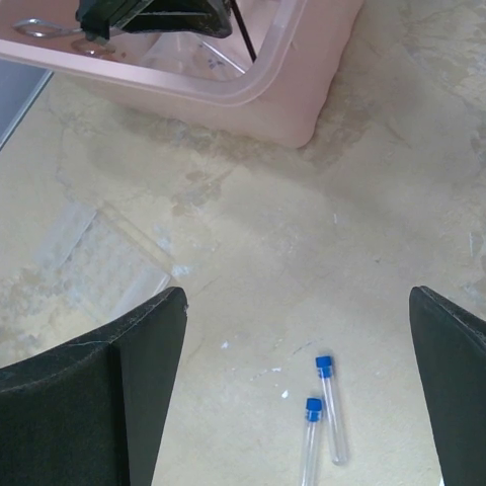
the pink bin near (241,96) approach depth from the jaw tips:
6.4 inches
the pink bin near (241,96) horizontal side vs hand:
Left
